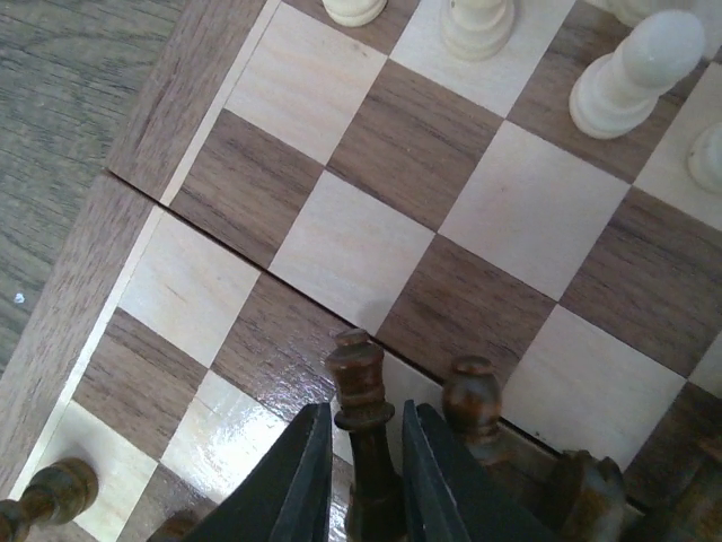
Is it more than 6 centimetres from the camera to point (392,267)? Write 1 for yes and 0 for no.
1

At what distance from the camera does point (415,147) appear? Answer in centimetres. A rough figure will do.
about 10 centimetres

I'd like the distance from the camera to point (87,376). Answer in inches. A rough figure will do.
about 5 inches

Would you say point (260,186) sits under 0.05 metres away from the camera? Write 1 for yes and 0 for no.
0

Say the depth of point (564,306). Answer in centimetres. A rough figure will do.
about 10 centimetres

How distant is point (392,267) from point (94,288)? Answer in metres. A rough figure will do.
about 0.08 metres

